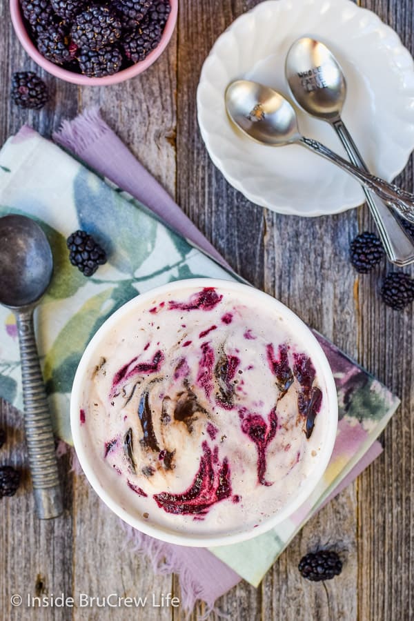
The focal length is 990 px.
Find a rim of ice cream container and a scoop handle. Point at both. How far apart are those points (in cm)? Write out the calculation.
Rim of ice cream container: pixel (91, 458), depth ≈ 56.1 cm
Scoop handle: pixel (38, 422), depth ≈ 61.0 cm
Offset in the image plane ≈ 4.1 cm
Depth offset = 61.0 - 56.1 = 4.9 cm
Total distance = √(offset in the image plane² + depth offset²) = √(4.1² + 4.9²) = 6.4 cm
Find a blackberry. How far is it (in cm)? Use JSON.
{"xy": [96, 27], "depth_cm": 57.2}
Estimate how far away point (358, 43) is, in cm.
63.5
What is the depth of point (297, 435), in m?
0.572
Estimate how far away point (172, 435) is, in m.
0.575
